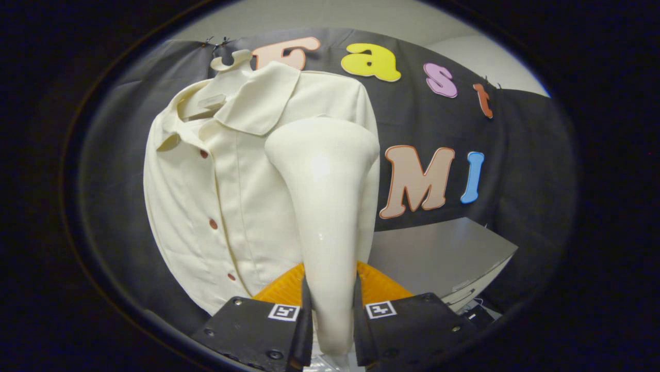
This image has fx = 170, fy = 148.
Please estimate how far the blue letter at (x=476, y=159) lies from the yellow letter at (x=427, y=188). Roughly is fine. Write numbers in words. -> Fifteen inches.
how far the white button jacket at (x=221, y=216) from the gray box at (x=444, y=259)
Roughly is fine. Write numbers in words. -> Eighteen inches.
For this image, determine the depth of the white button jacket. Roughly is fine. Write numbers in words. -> Seven inches.
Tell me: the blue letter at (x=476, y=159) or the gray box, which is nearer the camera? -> The gray box.
